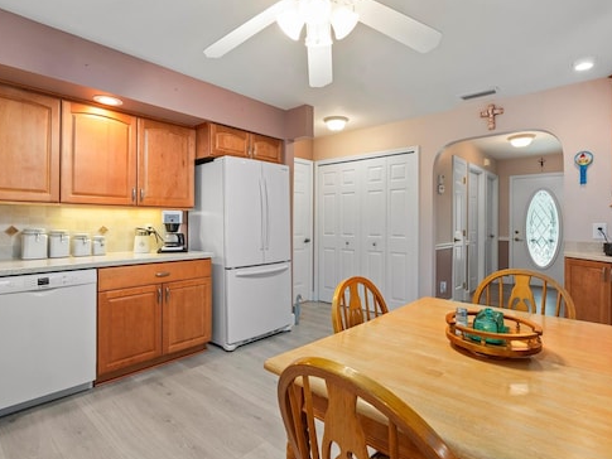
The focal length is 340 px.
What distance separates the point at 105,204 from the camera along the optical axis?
2645 millimetres

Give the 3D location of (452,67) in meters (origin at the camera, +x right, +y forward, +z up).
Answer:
(1.14, 2.64, 1.26)

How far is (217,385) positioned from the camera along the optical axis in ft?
8.09

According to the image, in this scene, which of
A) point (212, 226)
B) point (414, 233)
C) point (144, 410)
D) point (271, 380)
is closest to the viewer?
point (144, 410)

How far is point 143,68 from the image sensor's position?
2.51m

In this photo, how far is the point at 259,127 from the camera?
3.40 metres

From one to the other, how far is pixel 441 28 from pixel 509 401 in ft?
6.91

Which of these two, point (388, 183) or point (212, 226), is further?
point (388, 183)

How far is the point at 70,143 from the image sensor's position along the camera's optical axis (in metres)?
2.45

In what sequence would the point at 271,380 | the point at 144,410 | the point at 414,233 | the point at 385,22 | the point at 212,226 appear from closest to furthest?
the point at 385,22 → the point at 144,410 → the point at 271,380 → the point at 212,226 → the point at 414,233

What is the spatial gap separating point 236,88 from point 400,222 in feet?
7.89

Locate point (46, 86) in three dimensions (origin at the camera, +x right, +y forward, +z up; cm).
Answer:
(-172, 222, 95)

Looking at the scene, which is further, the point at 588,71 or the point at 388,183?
the point at 388,183

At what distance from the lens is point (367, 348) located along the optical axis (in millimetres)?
1237

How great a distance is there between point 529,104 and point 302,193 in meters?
2.82

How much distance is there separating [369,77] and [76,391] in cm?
318

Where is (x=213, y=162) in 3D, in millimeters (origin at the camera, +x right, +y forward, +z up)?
(-852, 3144, 628)

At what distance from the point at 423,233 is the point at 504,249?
11.5ft

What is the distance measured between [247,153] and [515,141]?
11.4 ft

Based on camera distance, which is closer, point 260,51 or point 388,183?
point 260,51

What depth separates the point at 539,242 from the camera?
619cm

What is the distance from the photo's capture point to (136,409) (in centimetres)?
215

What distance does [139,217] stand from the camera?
3.15 m
